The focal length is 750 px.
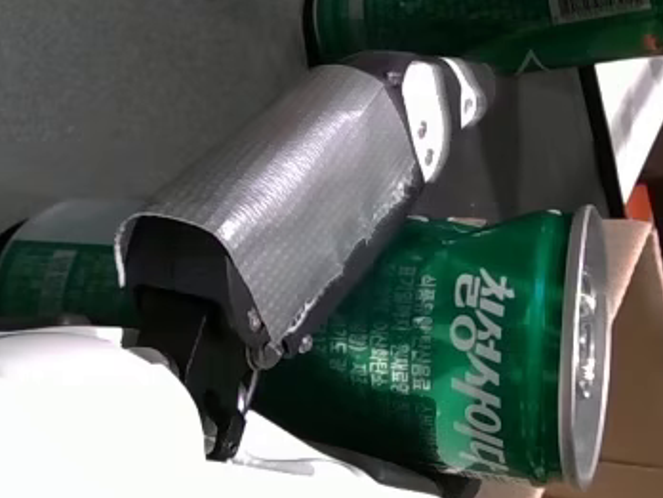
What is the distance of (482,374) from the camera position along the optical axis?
0.411ft

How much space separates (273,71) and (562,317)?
0.537ft

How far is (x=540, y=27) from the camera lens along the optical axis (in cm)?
22.1

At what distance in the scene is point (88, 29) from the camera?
19.9cm

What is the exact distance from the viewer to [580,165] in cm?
49.2

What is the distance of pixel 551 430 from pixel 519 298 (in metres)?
0.022

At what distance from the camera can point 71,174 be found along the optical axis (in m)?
0.195

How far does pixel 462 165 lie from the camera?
1.184 feet

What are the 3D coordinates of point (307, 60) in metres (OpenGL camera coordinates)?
(-0.008, 0.068, -0.270)

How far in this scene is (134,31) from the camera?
0.210m

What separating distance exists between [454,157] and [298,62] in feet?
0.381

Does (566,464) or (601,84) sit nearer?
(566,464)

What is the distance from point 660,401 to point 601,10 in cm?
20.9

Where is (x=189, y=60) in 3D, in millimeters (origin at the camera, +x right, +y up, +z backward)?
(-42, 57, -226)

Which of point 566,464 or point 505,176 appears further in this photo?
point 505,176

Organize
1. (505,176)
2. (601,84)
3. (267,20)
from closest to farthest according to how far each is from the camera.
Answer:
1. (267,20)
2. (505,176)
3. (601,84)

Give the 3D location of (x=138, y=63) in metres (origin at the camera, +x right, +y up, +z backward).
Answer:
(-0.054, 0.052, -0.212)

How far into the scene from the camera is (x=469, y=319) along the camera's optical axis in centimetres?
12.7

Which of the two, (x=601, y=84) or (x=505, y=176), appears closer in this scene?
(x=505, y=176)

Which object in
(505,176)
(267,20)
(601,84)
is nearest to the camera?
(267,20)

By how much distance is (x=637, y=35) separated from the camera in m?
0.209

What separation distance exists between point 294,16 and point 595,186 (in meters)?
0.325

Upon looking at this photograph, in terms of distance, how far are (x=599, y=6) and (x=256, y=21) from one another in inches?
4.31
